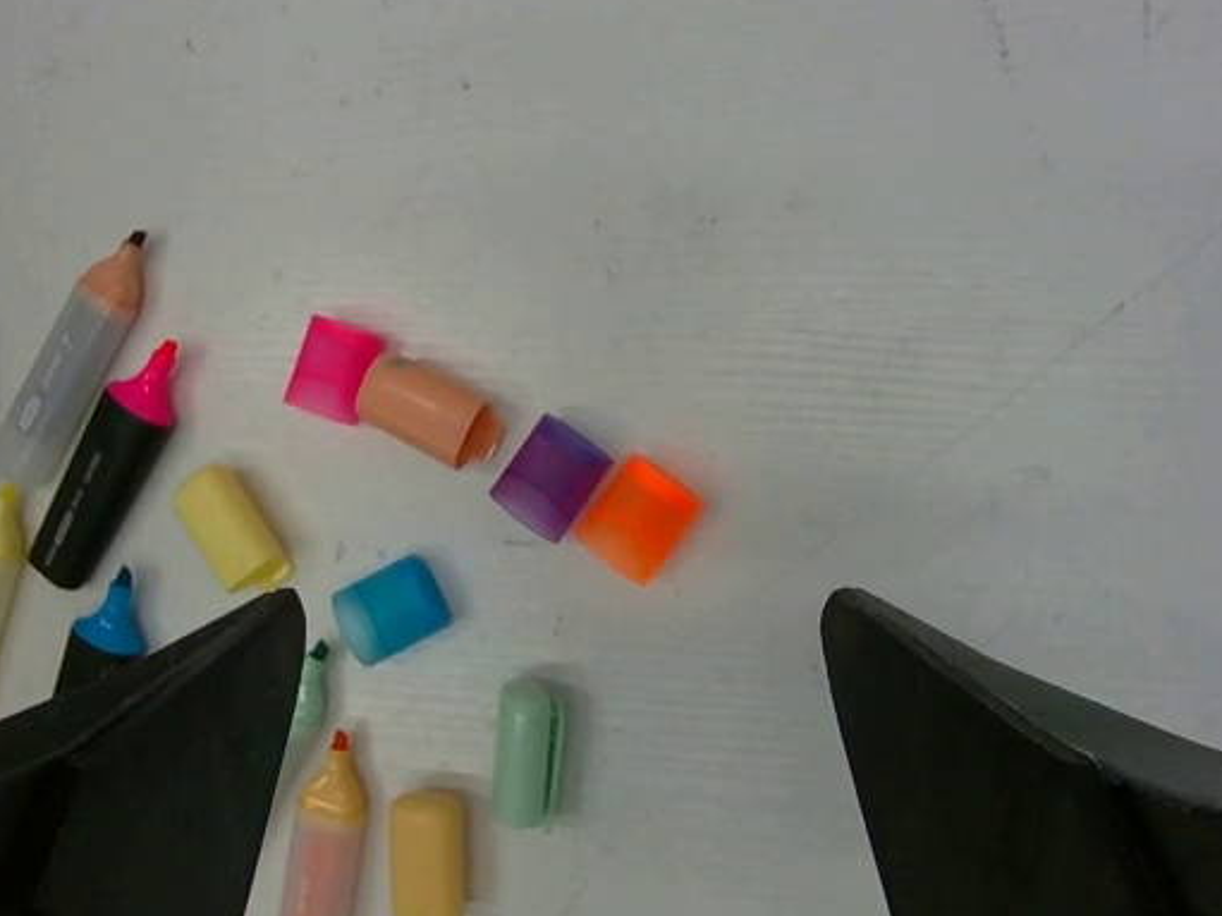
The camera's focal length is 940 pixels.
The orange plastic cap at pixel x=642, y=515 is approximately 2.6 centimetres in width.
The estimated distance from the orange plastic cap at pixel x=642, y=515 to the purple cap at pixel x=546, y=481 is 3.0 centimetres.
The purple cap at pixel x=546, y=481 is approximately 2.4 centimetres in width.
